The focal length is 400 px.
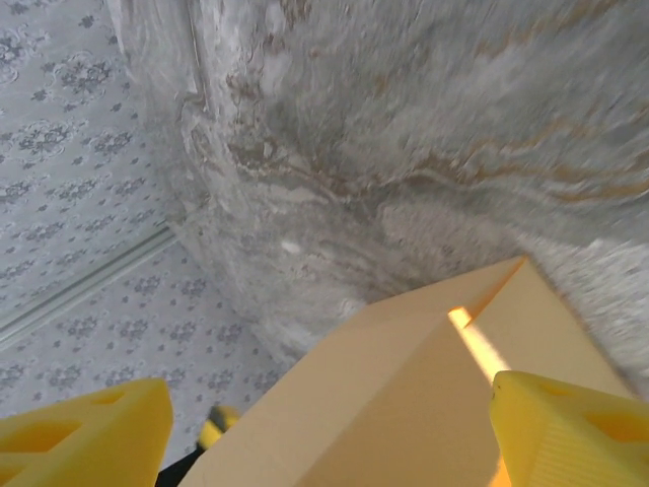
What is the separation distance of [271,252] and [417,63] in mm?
266

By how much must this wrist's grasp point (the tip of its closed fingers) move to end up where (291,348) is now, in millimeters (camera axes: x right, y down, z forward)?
(-50, 113, 468)

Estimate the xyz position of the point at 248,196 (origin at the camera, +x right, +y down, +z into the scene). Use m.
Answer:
(-0.066, -0.041, 0.341)

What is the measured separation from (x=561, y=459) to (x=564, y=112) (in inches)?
3.61

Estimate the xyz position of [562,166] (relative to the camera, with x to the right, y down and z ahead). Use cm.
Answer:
(7.4, -2.4, 12.2)

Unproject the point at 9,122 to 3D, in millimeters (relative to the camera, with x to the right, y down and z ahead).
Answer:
(-304, -117, 377)

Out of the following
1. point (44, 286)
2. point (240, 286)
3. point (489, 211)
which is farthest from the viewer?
point (44, 286)

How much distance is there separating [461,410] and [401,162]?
0.337ft

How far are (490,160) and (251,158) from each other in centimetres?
19.1

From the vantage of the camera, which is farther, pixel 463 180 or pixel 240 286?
pixel 240 286

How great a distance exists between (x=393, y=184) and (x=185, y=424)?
2.219ft

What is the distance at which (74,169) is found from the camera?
1.602 feet

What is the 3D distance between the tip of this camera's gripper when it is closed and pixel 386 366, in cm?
5.6

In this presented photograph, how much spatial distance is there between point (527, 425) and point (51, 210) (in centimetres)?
60.7

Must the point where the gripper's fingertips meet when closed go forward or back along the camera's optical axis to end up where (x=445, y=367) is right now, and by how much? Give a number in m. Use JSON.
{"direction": "forward", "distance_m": 0.037}

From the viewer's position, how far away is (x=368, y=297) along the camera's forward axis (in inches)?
10.98

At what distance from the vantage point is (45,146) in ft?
1.406

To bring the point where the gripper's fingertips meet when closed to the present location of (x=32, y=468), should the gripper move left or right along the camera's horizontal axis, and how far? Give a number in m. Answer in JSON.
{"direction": "left", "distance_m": 0.043}

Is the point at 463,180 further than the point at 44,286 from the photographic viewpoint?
No

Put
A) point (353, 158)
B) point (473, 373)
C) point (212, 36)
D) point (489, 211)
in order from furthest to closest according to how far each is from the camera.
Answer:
point (212, 36), point (353, 158), point (489, 211), point (473, 373)

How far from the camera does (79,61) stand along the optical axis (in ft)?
1.226

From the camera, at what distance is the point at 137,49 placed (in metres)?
0.338

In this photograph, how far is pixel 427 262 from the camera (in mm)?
203

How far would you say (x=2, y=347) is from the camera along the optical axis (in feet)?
2.184

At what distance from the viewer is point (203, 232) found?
559 millimetres

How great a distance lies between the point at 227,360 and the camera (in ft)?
2.454

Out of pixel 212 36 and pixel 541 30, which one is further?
pixel 212 36
